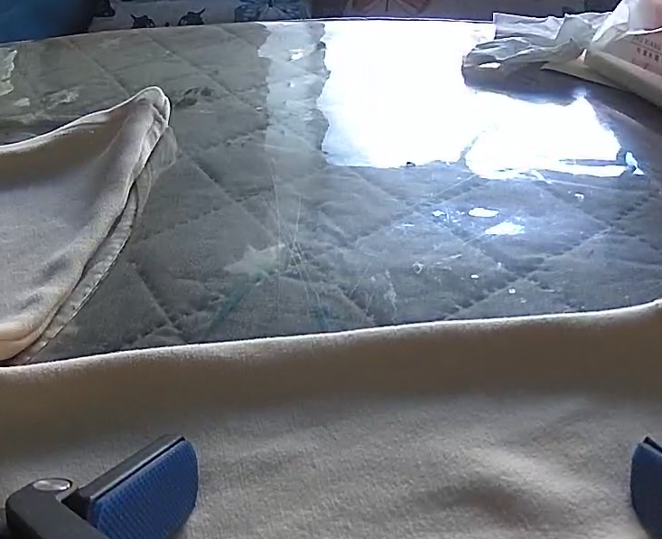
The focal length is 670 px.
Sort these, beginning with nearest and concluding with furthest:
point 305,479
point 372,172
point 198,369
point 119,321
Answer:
point 305,479 < point 198,369 < point 119,321 < point 372,172

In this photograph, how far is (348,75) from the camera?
394 mm

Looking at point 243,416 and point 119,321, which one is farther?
point 119,321

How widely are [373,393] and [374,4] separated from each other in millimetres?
1625

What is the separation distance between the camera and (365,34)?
18.32 inches

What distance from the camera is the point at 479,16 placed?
155.8 centimetres

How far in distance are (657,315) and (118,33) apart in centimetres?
51.0

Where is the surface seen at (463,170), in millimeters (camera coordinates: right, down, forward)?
(57, -43, 287)

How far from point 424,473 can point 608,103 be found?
0.906 feet

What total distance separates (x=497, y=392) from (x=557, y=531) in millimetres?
48

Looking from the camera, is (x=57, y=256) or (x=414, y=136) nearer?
(x=57, y=256)

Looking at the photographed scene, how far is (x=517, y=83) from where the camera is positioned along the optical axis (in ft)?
1.23

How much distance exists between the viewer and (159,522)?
123 mm

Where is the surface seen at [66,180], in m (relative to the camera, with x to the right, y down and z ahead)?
(-0.130, -0.043, 0.309)

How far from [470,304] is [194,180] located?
0.481 feet

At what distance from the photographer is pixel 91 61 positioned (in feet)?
1.56

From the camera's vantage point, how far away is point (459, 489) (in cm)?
14.7

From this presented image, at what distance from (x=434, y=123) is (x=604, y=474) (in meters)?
0.23

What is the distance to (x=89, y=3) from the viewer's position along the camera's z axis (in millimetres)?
1711

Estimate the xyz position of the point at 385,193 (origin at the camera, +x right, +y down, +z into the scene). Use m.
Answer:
(0.022, -0.031, 0.273)

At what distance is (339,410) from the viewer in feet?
0.56

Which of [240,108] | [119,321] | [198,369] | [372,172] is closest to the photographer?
[198,369]
